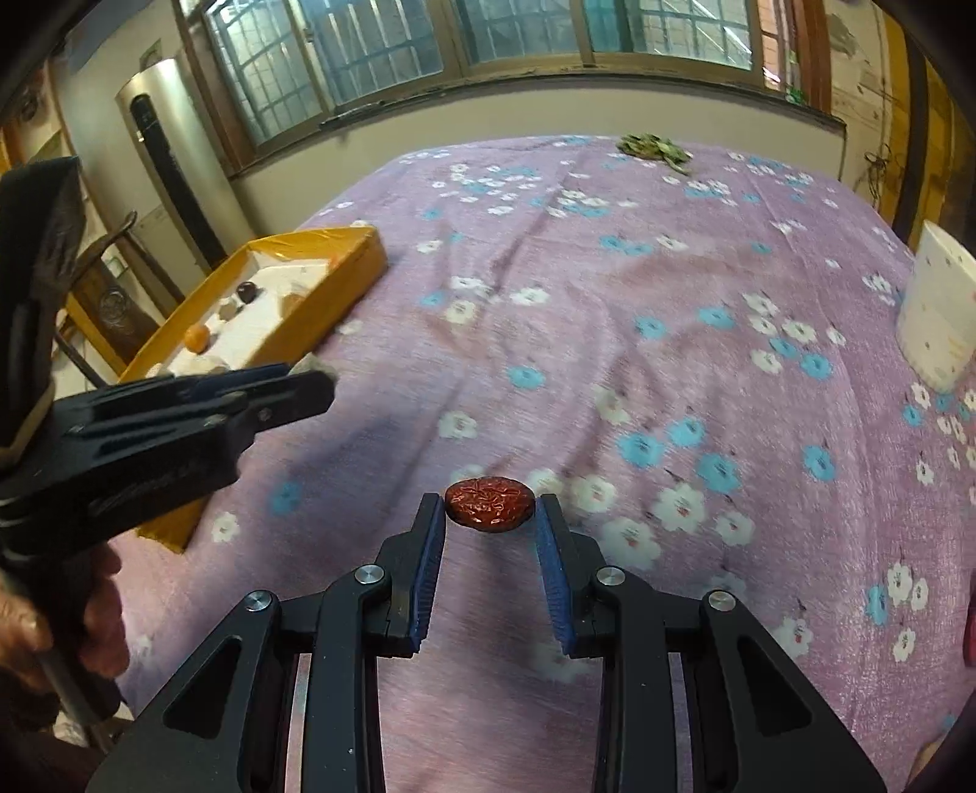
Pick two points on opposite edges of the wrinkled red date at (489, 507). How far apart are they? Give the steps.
Physical size: about 1.9 cm
Edges: (489, 476), (489, 532)
Size in pixels = 532 - 476 = 56 px
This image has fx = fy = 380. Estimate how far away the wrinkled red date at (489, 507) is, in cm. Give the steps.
Depth = focal length * physical size / size in pixels = 380 * 1.9 / 56 = 12.9 cm
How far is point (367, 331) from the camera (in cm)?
26.5
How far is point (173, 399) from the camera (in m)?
0.124
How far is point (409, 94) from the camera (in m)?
1.045
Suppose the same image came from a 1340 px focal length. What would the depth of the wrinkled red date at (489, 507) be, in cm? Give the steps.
Depth = focal length * physical size / size in pixels = 1340 * 1.9 / 56 = 45.5 cm
